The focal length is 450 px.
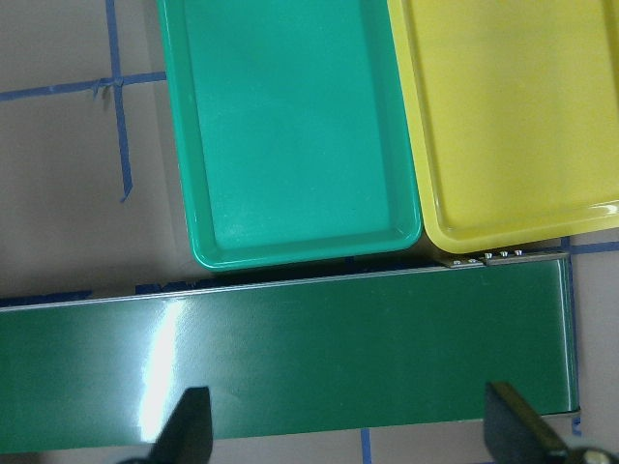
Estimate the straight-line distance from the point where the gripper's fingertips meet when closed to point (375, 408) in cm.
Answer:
31.0

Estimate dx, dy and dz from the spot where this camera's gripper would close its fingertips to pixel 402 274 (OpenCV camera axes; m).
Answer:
(0.076, -0.017, 0.274)

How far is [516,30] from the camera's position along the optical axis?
47.9 cm

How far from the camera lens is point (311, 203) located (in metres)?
0.501

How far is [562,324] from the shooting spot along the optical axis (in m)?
0.431

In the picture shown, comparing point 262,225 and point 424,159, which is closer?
point 424,159

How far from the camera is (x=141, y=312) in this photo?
0.450 metres

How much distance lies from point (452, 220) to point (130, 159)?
0.368 metres

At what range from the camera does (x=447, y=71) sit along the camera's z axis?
1.593ft

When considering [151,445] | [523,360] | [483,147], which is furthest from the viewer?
[151,445]

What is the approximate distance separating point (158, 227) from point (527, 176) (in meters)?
0.415

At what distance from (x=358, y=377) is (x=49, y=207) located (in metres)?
0.396

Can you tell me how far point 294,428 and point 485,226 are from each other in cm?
29.1

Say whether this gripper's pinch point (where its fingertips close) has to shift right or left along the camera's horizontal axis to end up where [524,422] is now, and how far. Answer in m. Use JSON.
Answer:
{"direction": "right", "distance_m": 0.044}

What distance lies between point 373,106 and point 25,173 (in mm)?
406

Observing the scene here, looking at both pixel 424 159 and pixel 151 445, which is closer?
pixel 424 159

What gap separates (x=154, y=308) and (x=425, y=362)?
272mm

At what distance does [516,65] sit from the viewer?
482mm

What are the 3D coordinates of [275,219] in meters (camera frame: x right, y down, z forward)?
(-0.041, -0.014, 0.504)

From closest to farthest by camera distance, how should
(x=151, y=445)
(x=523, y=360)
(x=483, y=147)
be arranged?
1. (x=523, y=360)
2. (x=483, y=147)
3. (x=151, y=445)

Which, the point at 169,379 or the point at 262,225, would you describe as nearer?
the point at 169,379

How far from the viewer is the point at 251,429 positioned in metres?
0.451

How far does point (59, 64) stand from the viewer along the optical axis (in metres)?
0.509

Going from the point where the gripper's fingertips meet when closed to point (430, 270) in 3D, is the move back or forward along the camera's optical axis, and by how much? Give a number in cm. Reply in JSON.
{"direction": "forward", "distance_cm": 27.5}

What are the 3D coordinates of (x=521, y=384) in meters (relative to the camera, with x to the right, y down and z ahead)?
(0.204, 0.148, 0.435)

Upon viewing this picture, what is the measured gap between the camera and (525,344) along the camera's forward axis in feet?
1.420

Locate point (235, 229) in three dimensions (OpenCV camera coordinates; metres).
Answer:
(-0.085, -0.003, 0.506)
